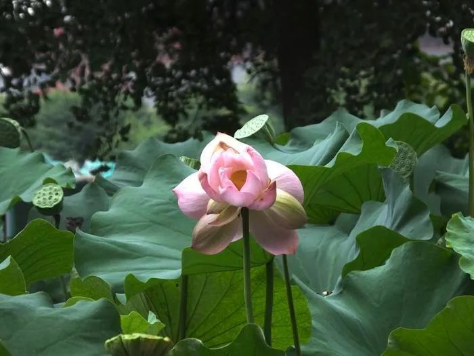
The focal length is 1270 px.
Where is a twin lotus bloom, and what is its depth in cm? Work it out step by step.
Location: (238, 191)
Edge pixels: (186, 178), (303, 224)
Size in pixels = √((303 - 186)² + (224 - 178)²) = 126 px
Actual size ≈ 18.9 cm
Distance = focal length · actual size / size in pixels = 1270 · 18.9 / 126 = 190.5 cm
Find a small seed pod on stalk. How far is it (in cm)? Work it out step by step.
Location: (49, 199)
Edge pixels: (45, 215), (53, 183)
Size in pixels = √((53 - 45)² + (215 - 183)²) = 33 px
Actual size ≈ 6.8 cm
Distance = focal length · actual size / size in pixels = 1270 · 6.8 / 33 = 261.7 cm
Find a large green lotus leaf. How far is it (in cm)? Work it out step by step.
Location: (150, 233)
Edge pixels: (77, 236), (269, 255)
Size in pixels = √((269 - 77)² + (255 - 236)²) = 193 px
Actual size ≈ 35.8 cm
Distance = focal length · actual size / size in pixels = 1270 · 35.8 / 193 = 235.6 cm
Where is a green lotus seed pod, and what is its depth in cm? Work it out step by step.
Location: (257, 129)
Edge pixels: (235, 131), (272, 128)
Size in pixels = √((272 - 235)² + (131 - 128)²) = 37 px
Actual size ≈ 7.2 cm
Distance = focal length · actual size / size in pixels = 1270 · 7.2 / 37 = 247.1 cm
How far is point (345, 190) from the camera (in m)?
2.659
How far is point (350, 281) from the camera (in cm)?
216.5
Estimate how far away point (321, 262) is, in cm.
263.4
